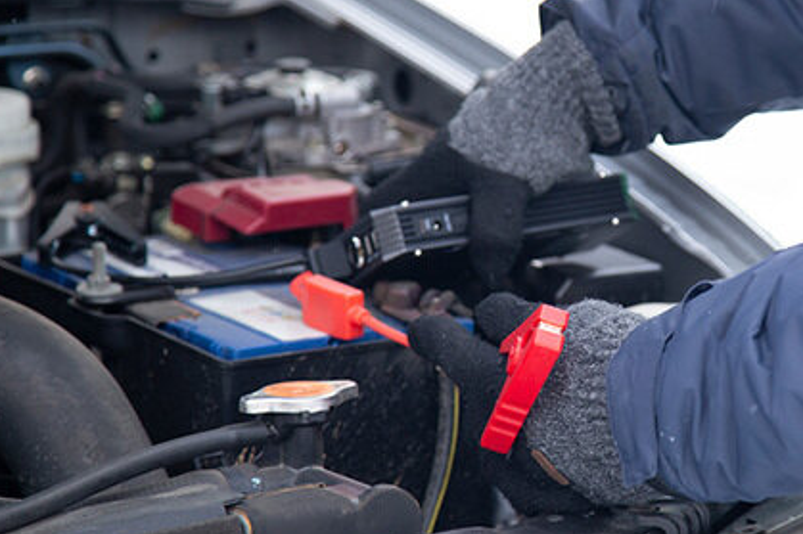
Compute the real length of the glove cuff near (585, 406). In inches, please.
3.1 inches.
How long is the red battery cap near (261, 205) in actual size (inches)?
3.9 inches.
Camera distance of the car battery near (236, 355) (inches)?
37.0 inches.
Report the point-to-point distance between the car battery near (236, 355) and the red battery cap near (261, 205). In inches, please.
6.2 inches.
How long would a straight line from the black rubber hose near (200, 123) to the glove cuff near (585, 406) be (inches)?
18.8 inches.
